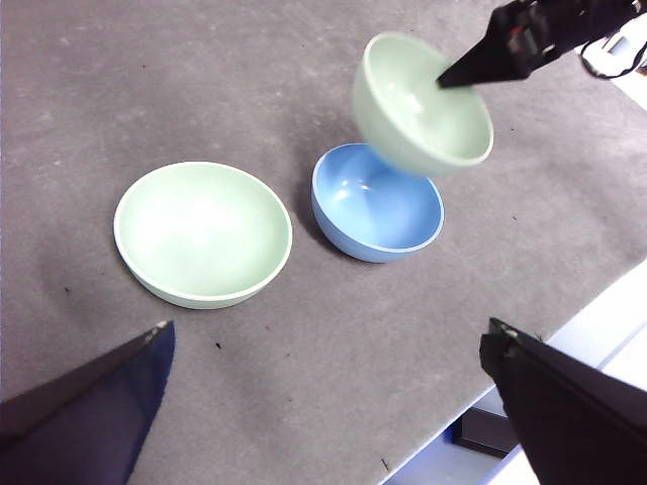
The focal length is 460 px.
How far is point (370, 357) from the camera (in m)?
0.41
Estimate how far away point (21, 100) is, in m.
0.46
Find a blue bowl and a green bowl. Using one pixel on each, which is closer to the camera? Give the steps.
Blue bowl: at (378, 212), depth ≈ 49.9 cm
Green bowl: at (203, 231), depth ≈ 41.8 cm
Depths: 41.8 < 49.9
Answer: green bowl
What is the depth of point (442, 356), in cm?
43.0
